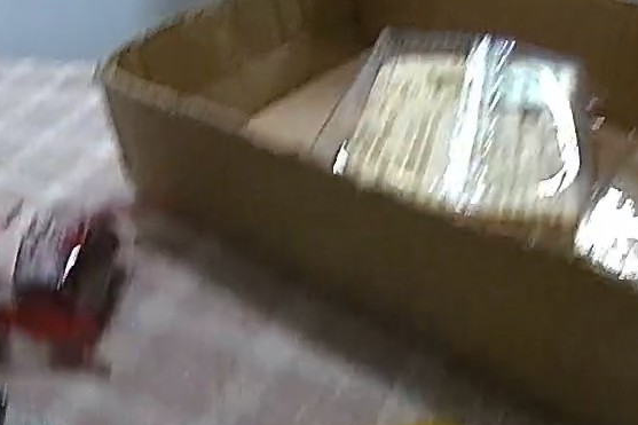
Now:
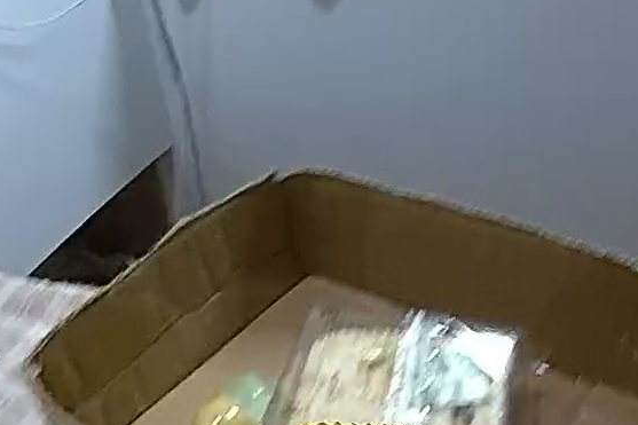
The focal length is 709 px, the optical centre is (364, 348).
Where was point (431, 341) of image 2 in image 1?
[498, 58]
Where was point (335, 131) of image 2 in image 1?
out of view
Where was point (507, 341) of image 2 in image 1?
[569, 68]
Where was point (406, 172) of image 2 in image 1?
hidden
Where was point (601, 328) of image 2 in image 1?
out of view
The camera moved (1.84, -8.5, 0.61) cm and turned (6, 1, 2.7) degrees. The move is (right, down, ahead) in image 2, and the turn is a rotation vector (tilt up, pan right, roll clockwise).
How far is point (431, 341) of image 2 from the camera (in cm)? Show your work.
In image 1: (498, 58)
Lens distortion: too large to triangulate
Depth by eye: about 26.4 cm
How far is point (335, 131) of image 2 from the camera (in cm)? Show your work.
In image 1: out of view, so can't triangulate
Depth by eye: about 73.6 cm
